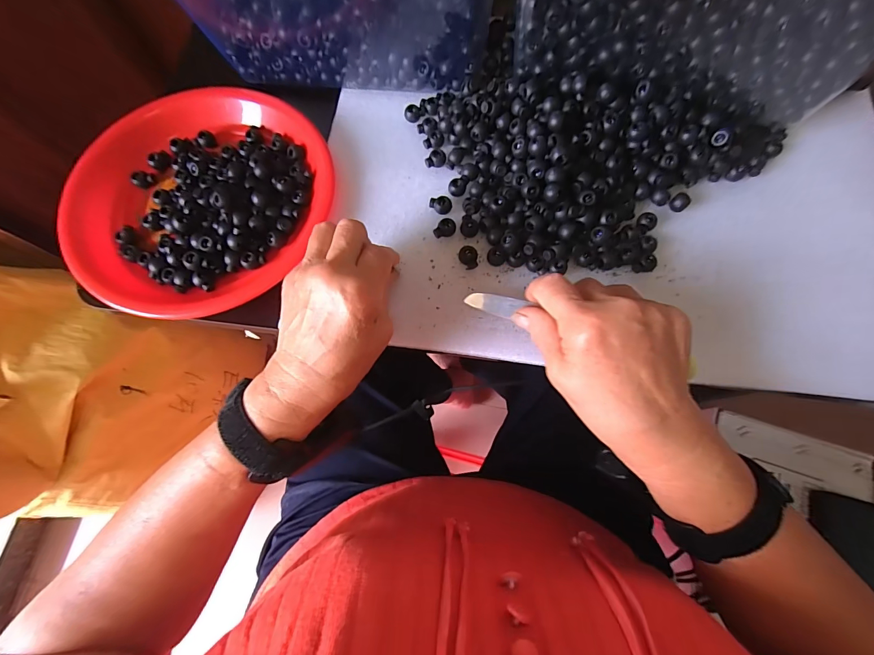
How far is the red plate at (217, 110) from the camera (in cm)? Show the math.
Edges: (58, 204), (332, 202)
True span ≈ 24.4 cm
Span in the image = √((332 − 58)² + (204 − 202)²) = 274 px
Focal length ≈ 380 px
Distance from the camera = focal length × true span / span in the image = 380 × 24.4 / 274 = 33.8 cm
